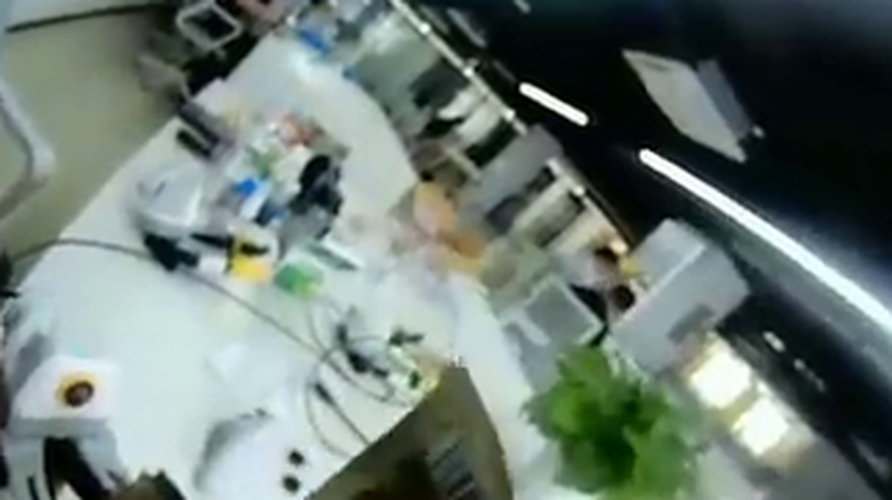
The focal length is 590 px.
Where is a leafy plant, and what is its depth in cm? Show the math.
Position in the image: (619, 435)
Edges: (572, 484), (659, 391)
Apparent span = √((659 − 572)² + (484 − 391)²) = 127 px
Actual span ≈ 20.8 cm
Distance from the camera = focal length × actual span / apparent span = 590 × 20.8 / 127 = 96.6 cm
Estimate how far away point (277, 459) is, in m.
0.591
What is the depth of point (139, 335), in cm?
53.8
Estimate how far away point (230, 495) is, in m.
0.493
